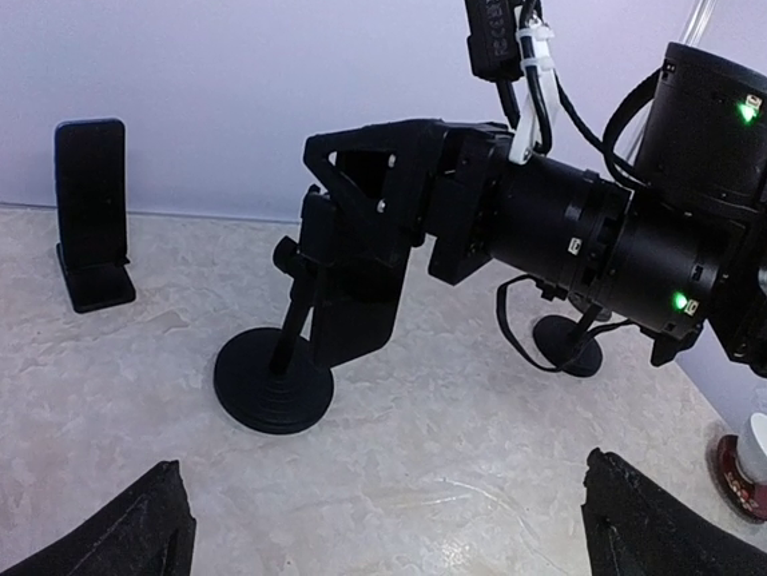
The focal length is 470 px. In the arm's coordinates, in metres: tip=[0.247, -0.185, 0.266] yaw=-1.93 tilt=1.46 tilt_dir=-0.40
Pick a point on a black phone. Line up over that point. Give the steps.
Black phone: pixel (369, 298)
Spot straight below the gripper: below the image
Error right in the image ≈ 0.022 m
Error up in the image ≈ 0.186 m
Image right, in the arm's axes = (cos(yaw), sin(yaw)) = (cos(-1.93), sin(-1.93)) = (-0.352, -0.936)
Image up, in the arm's axes = (-sin(yaw), cos(yaw)) = (0.936, -0.352)
Move = error right × image right + error up × image up = 0.022 × (-0.352, -0.936) + 0.186 × (0.936, -0.352) = (0.166, -0.086) m
Goal = tip + move = (0.247, -0.185) + (0.166, -0.086) = (0.413, -0.271) m
Length of the move = √(0.166² + (-0.086)²) = 0.187 m
Lined up to begin with (within 0.02 m)? 0.187 ≥ 0.02, so no
